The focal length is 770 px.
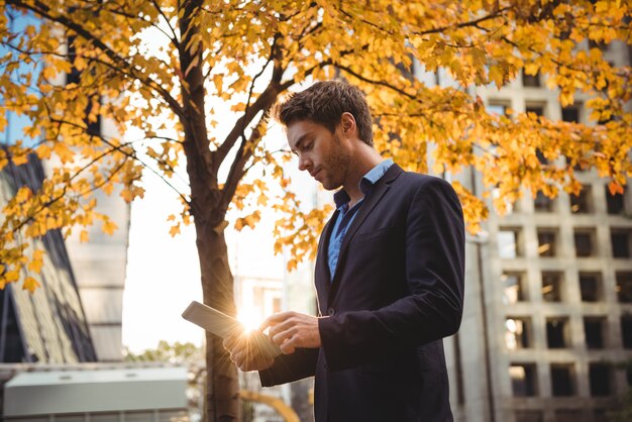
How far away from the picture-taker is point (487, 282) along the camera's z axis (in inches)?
1515

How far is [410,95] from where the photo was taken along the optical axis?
7.66 m

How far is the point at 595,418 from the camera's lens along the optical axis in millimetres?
36000

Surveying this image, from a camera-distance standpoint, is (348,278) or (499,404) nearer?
(348,278)

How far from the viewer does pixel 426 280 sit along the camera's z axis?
104 inches

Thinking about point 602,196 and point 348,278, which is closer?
point 348,278

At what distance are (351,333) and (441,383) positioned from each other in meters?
0.42

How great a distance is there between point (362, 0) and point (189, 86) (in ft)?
5.96

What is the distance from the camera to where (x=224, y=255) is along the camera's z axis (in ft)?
21.5

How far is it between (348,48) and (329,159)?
473 cm

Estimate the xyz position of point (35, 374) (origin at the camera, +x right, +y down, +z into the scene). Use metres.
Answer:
(-9.45, 5.50, 25.83)

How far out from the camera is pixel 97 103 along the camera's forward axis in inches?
366

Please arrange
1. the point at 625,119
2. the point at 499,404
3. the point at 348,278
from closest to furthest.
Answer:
the point at 348,278, the point at 625,119, the point at 499,404

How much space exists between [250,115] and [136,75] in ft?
3.53

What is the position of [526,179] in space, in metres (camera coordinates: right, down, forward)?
(2.31, -0.35, 8.41)

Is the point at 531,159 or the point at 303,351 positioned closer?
the point at 303,351

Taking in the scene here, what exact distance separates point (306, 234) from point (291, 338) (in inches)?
227

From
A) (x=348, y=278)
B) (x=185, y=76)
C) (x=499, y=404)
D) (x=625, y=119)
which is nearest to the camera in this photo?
(x=348, y=278)

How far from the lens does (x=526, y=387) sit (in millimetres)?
37344

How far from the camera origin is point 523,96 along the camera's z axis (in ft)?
136

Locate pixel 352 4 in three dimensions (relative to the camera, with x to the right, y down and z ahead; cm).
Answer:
(28, -160, 592)

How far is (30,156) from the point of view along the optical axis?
2770 cm

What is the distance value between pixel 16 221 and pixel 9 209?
447mm
